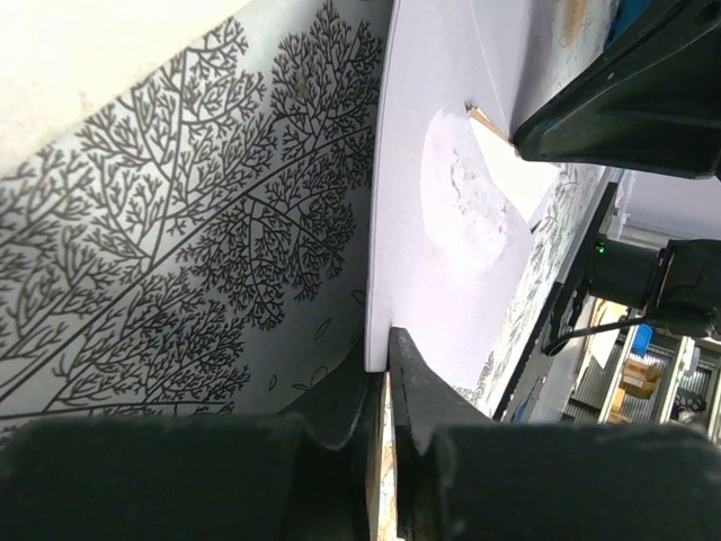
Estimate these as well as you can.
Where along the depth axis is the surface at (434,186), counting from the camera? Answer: approx. 0.152 m
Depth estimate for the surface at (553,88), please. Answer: approx. 0.238 m
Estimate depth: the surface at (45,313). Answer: approx. 0.069 m
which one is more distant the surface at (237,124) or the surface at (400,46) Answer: the surface at (400,46)
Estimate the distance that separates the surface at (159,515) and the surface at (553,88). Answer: approx. 0.258 m
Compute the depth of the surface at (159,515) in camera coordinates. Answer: approx. 0.031 m
